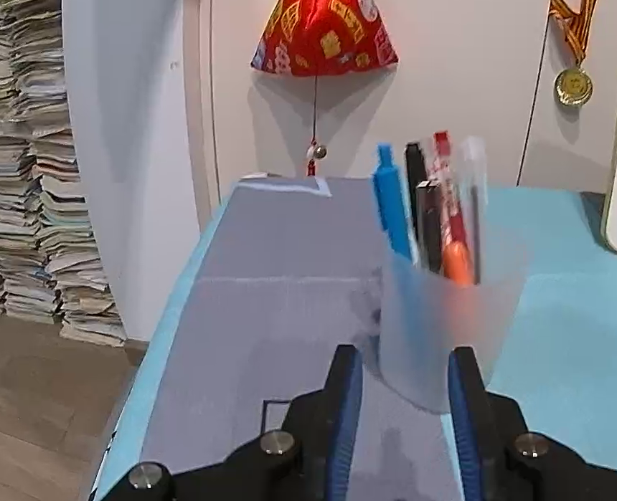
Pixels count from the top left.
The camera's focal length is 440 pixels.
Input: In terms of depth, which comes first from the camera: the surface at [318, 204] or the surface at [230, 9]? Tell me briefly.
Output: The surface at [318, 204] is the nearer one.
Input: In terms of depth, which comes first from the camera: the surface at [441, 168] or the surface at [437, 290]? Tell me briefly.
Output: The surface at [437, 290] is the nearer one.
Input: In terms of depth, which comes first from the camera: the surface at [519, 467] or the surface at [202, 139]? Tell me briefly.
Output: The surface at [519, 467] is the nearer one.
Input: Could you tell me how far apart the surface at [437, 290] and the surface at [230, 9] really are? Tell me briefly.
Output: Best guess: 0.588m.
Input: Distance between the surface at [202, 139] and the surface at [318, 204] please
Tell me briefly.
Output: roughly 0.347m
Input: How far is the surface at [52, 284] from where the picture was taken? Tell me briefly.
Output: The camera is 0.974m from the surface at [52, 284].
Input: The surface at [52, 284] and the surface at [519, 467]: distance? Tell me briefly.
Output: About 1.141m, straight-line.
